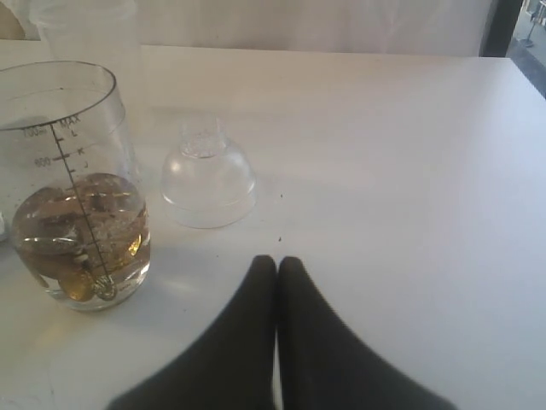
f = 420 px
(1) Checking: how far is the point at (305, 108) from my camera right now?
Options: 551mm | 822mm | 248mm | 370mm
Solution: 551mm
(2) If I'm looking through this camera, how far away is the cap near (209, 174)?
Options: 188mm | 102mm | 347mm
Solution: 347mm
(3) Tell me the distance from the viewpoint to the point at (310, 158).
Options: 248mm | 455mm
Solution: 455mm
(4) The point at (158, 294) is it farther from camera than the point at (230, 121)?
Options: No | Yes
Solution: No
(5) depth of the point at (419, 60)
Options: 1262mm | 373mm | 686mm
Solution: 686mm
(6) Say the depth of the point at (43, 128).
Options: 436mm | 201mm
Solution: 201mm
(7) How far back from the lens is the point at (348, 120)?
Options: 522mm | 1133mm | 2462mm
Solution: 522mm
